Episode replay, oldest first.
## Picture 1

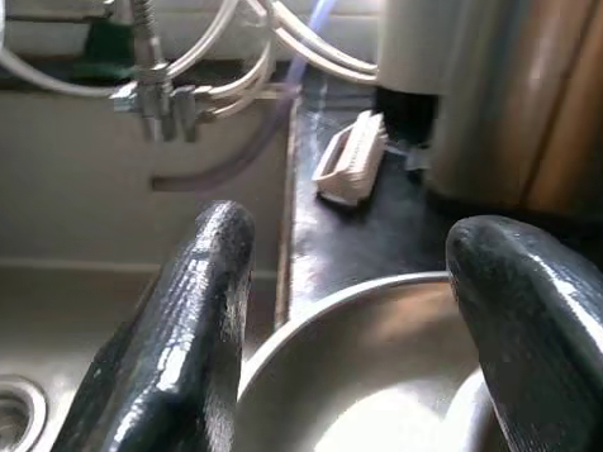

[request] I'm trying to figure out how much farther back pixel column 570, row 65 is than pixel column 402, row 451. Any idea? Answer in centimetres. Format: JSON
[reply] {"estimate_cm": 5.9}
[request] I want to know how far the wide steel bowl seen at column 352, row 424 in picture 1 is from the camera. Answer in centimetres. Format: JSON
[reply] {"estimate_cm": 19.4}
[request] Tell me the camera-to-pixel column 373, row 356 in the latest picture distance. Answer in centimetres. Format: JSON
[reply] {"estimate_cm": 20.6}
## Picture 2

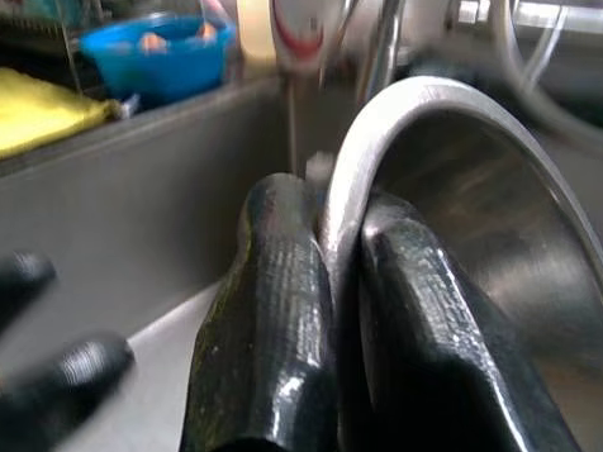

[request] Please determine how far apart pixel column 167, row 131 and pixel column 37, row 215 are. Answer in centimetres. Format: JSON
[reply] {"estimate_cm": 14.0}
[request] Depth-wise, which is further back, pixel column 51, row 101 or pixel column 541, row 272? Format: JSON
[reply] {"estimate": "pixel column 51, row 101"}
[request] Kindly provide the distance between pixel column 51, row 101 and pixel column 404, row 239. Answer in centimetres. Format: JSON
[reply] {"estimate_cm": 52.8}
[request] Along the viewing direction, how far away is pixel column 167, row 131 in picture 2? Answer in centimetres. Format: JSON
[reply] {"estimate_cm": 47.6}
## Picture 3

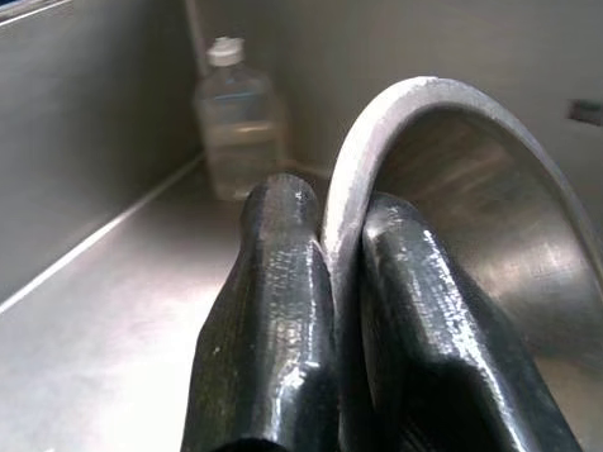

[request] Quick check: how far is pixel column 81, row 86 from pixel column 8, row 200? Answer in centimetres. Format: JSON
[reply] {"estimate_cm": 11.9}
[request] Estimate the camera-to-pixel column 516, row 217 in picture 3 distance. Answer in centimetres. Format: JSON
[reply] {"estimate_cm": 17.2}
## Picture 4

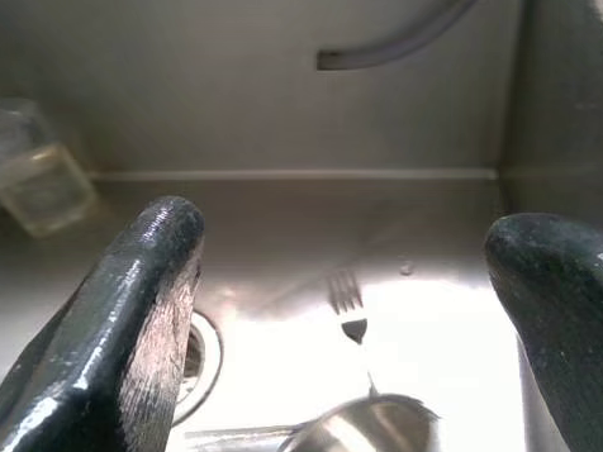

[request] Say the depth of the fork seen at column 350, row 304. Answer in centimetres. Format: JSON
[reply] {"estimate_cm": 38.6}
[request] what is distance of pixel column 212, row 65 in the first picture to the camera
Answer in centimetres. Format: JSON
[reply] {"estimate_cm": 47.4}
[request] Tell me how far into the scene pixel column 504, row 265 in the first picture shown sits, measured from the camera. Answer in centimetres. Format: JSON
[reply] {"estimate_cm": 7.8}
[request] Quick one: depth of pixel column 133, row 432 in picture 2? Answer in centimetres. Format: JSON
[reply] {"estimate_cm": 45.3}
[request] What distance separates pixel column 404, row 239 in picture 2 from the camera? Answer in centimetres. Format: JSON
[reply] {"estimate_cm": 7.5}
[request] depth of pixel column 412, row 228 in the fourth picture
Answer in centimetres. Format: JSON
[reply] {"estimate_cm": 42.1}
